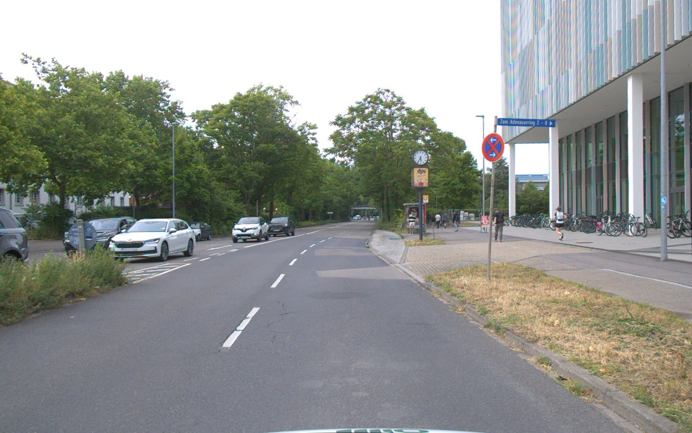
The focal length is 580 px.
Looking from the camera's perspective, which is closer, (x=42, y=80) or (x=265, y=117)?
(x=42, y=80)

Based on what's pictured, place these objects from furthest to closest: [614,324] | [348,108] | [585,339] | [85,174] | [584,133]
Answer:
[348,108], [584,133], [85,174], [614,324], [585,339]

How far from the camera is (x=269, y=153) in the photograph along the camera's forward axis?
63.0 meters

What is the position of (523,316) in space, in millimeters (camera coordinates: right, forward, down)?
(2470, 8346, 1408)

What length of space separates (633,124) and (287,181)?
164 ft

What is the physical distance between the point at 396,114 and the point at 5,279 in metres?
65.7

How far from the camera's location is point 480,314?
9.00 m

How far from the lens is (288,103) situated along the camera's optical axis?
254 ft

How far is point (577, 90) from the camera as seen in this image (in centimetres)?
3706

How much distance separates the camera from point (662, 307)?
363 inches

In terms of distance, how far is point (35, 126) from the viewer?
3083 cm

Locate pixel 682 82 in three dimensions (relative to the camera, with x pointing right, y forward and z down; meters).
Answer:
(18.25, 32.10, -6.88)

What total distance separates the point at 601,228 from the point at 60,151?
3256 centimetres

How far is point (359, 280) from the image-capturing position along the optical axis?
15175mm

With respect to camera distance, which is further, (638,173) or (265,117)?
(265,117)

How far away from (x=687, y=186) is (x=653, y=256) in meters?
17.0

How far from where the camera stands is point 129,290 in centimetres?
1283

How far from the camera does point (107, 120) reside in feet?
131

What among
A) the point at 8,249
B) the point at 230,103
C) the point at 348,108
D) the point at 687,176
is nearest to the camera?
the point at 8,249

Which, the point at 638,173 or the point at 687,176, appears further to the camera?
the point at 687,176

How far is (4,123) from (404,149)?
44.3m

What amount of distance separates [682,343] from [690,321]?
6.14 ft

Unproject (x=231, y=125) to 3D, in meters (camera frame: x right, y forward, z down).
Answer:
(-13.45, 65.27, -9.35)
